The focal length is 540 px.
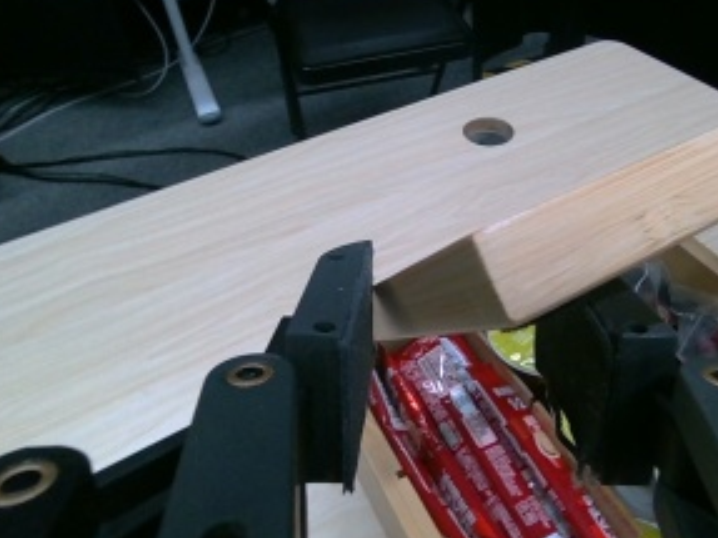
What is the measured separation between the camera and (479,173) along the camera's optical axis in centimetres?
47.8

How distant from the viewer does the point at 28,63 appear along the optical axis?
1.79 m

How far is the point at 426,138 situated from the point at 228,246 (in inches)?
8.49

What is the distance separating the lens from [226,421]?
0.205ft

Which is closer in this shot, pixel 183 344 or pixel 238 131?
pixel 183 344

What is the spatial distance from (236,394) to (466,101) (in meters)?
0.55

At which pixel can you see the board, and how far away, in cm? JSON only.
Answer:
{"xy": [464, 306], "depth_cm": 8.2}

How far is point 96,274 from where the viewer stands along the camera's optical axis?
0.44 meters

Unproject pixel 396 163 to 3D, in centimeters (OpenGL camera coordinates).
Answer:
(3.6, 9.7, -50.1)

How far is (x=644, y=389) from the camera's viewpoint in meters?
0.07

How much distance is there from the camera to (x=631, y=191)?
0.07 m

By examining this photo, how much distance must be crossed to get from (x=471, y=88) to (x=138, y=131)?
1.45 metres

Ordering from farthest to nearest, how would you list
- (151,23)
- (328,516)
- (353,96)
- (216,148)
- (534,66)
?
(151,23), (353,96), (216,148), (534,66), (328,516)

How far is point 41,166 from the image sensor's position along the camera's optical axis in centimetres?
166.9

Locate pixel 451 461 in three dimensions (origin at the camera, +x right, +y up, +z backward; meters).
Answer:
(0.041, -0.084, -0.235)

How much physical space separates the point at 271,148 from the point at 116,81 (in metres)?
0.74

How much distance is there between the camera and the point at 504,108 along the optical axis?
549mm

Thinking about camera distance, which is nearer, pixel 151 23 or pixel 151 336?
pixel 151 336
